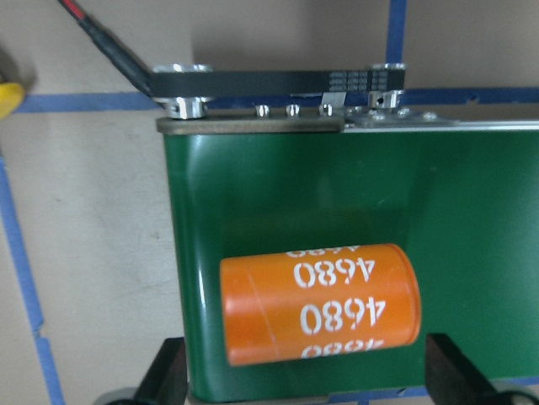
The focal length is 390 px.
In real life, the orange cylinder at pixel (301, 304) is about 3.3 inches long.
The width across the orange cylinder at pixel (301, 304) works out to 1.7 inches.
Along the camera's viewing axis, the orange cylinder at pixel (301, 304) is 6.2 inches out.
